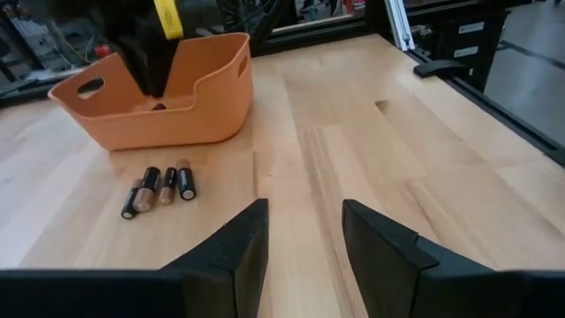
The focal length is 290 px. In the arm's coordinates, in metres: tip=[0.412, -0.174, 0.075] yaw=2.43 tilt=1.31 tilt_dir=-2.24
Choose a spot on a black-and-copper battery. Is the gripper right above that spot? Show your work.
Black-and-copper battery: at (146, 193)
Spot straight below the gripper: (327, 314)
Offset right in the image ≈ -0.146 m
Offset up in the image ≈ 0.111 m
Image right, in the arm's axes = (cos(yaw), sin(yaw)) = (cos(2.43), sin(2.43)) = (-0.757, 0.653)
Image up, in the arm's axes = (-sin(yaw), cos(yaw)) = (-0.653, -0.757)
Move = offset right × image right + offset up × image up = -0.146 × (-0.757, 0.653) + 0.111 × (-0.653, -0.757) = (0.038, -0.179) m
Target = tip + move = (0.412, -0.174) + (0.038, -0.179) = (0.450, -0.353) m
Length of the move = √(0.038² + (-0.179)²) = 0.183 m
Lined up (within 0.02 m)? 0.183 ≥ 0.02, so no
